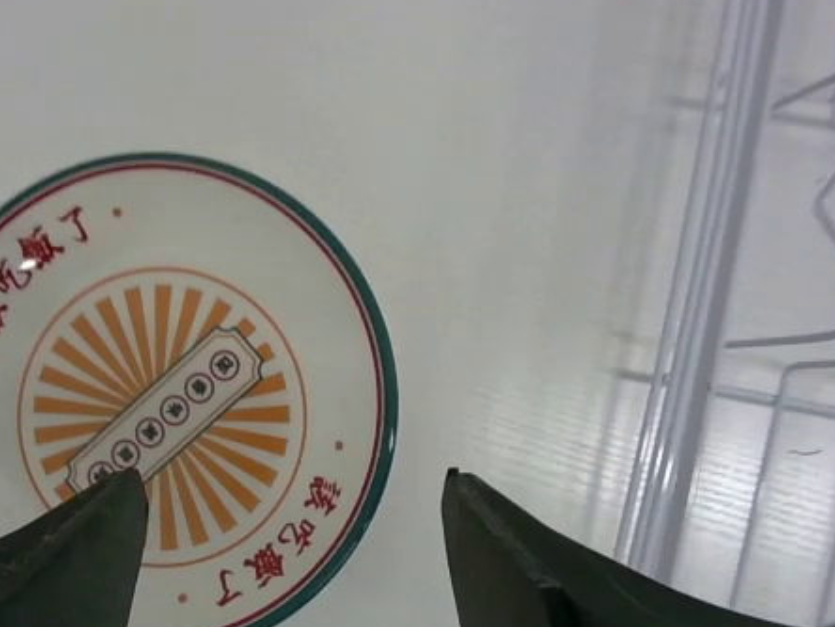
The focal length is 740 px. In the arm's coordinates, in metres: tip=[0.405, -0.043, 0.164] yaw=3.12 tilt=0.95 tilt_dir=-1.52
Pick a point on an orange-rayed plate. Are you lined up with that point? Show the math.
Orange-rayed plate: at (151, 398)
Spot straight below the gripper: (337, 472)
Error right in the image ~ -0.079 m
Error up in the image ~ 0.030 m
Image right, in the arm's axes = (cos(yaw), sin(yaw)) = (cos(3.12), sin(3.12)) = (-1.000, 0.022)
Image up, in the arm's axes = (-sin(yaw), cos(yaw)) = (-0.022, -1.000)
Move = error right * image right + error up * image up = -0.079 * (-1.000, 0.022) + 0.030 * (-0.022, -1.000) = (0.078, -0.032) m
Goal = tip + move = (0.405, -0.043) + (0.078, -0.032) = (0.483, -0.075) m
Length of the move = sqrt(0.078**2 + (-0.032)**2) = 0.084 m
Lined up (within 0.02 m)? 0.084 >= 0.02, so no
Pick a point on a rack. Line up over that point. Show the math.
Rack: at (711, 321)
Spot straight below the gripper: (337, 472)
Error right in the image ~ 0.147 m
Error up in the image ~ 0.058 m
Image right, in the arm's axes = (cos(yaw), sin(yaw)) = (cos(3.12), sin(3.12)) = (-1.000, 0.022)
Image up, in the arm's axes = (-sin(yaw), cos(yaw)) = (-0.022, -1.000)
Move = error right * image right + error up * image up = 0.147 * (-1.000, 0.022) + 0.058 * (-0.022, -1.000) = (-0.148, -0.055) m
Goal = tip + move = (0.405, -0.043) + (-0.148, -0.055) = (0.257, -0.098) m
Length of the move = sqrt((-0.148)**2 + (-0.055)**2) = 0.158 m
Already lined up (within 0.02 m)? 0.158 >= 0.02, so no
